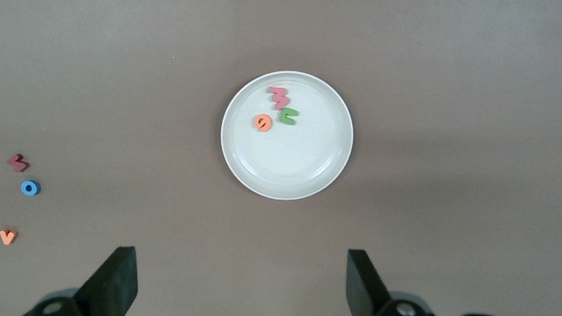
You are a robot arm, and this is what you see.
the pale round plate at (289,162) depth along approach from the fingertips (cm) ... 39.7
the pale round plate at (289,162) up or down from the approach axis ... down
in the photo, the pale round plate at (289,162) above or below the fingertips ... above
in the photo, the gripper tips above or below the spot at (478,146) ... below
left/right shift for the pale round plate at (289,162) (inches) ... right by 1.9
